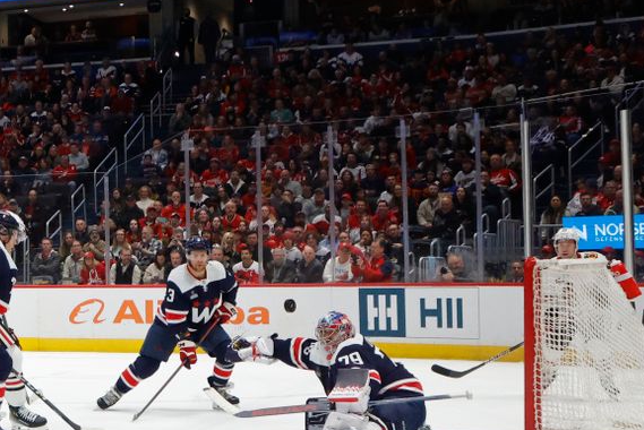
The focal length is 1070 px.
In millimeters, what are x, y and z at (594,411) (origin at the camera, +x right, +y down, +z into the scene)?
(1231, 887, 4843)

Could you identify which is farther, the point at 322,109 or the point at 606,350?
the point at 322,109

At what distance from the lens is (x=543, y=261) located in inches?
202

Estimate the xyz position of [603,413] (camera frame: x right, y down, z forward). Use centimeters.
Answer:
(127, 89, 482)

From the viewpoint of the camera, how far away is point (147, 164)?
11.1 metres

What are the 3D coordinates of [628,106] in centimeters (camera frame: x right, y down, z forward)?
(250, -88, 876)

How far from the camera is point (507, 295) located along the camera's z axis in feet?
31.5

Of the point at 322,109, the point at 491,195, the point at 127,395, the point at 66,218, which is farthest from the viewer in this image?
the point at 322,109

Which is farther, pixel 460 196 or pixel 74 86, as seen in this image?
pixel 74 86

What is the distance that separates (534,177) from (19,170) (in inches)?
371

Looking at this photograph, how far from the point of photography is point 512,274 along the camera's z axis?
955 cm

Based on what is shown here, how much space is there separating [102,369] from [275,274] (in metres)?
1.98

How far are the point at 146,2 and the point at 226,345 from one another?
50.2 ft

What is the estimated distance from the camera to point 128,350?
11.0 metres

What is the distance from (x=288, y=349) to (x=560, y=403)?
1.46 meters

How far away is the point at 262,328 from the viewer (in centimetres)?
1063

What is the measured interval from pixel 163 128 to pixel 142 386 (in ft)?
30.5

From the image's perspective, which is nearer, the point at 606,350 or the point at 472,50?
the point at 606,350

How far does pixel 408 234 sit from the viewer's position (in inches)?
389

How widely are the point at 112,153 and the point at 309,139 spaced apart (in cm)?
673

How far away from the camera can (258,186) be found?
10.4 meters

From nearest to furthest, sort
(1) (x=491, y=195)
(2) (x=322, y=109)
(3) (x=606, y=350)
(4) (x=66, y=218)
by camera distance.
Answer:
(3) (x=606, y=350) → (1) (x=491, y=195) → (4) (x=66, y=218) → (2) (x=322, y=109)

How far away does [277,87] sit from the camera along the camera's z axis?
1653 centimetres
